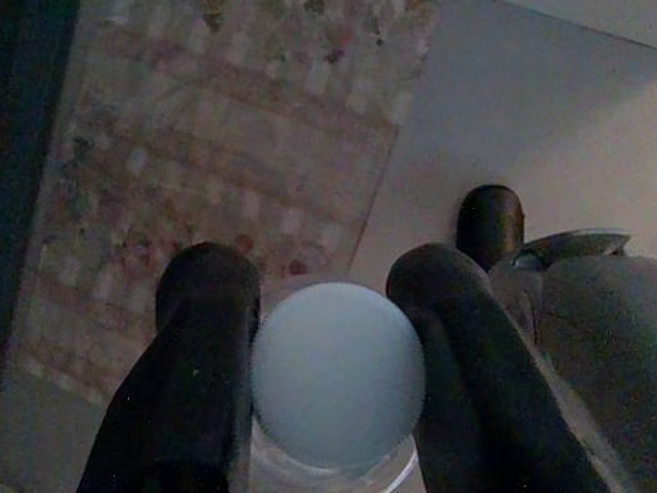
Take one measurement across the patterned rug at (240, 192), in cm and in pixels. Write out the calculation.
Actual span: about 40.5 cm
Endpoints: (62, 135), (361, 232)
Apparent span = sqrt((361 - 62)^2 + (232 - 135)^2) = 314 px
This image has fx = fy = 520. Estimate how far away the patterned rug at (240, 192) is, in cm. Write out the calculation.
Depth = focal length * actual span / apparent span = 520 * 40.5 / 314 = 67.1 cm
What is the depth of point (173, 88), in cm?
63.8
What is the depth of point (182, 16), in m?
0.617
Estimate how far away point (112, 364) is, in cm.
73.2
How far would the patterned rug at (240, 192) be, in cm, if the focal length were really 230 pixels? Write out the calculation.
Depth = focal length * actual span / apparent span = 230 * 40.5 / 314 = 29.7 cm
